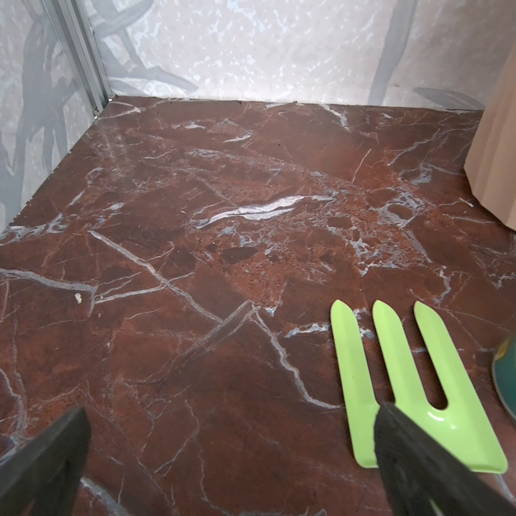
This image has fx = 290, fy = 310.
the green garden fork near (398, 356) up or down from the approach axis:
down
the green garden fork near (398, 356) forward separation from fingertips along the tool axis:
6.4 cm
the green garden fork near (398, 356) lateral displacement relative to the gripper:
right 9.9 cm
